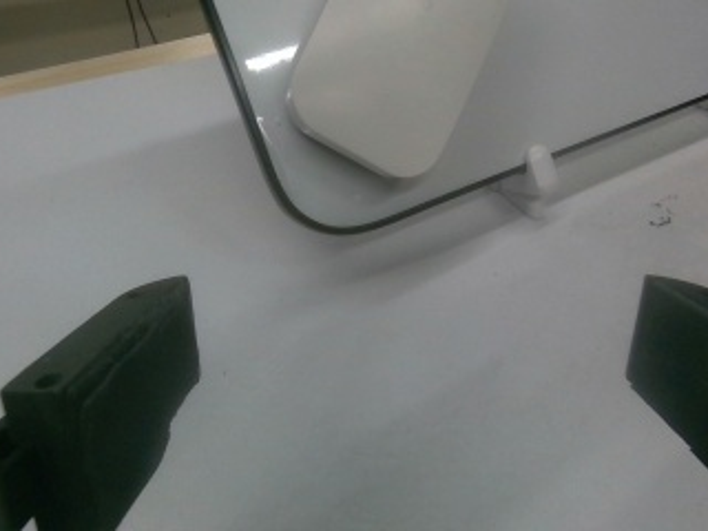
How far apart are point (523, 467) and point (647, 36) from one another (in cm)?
22.5

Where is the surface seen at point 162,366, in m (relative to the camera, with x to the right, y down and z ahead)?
(-0.031, 0.017, 0.079)

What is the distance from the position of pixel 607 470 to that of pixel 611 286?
0.271 ft

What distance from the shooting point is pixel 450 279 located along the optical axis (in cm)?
21.4

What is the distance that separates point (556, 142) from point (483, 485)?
0.159 metres

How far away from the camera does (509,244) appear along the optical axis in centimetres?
22.6

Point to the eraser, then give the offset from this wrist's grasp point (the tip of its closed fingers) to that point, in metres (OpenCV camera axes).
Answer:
(392, 89), offset (0.002, -0.072, 0.063)

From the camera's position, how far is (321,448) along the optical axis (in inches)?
6.58

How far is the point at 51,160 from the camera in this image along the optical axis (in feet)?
0.933

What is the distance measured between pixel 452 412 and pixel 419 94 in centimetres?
11.8

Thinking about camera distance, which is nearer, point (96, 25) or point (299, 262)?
point (299, 262)

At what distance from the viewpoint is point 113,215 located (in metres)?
0.250

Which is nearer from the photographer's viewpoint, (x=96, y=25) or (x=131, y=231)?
(x=131, y=231)

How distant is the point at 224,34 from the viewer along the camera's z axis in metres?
0.175

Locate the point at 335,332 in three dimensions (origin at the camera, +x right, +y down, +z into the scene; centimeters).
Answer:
(-0.8, 2.8, 19.8)

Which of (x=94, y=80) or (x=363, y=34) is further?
(x=94, y=80)

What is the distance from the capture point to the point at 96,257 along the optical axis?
23.1 cm

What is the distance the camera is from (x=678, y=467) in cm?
15.7
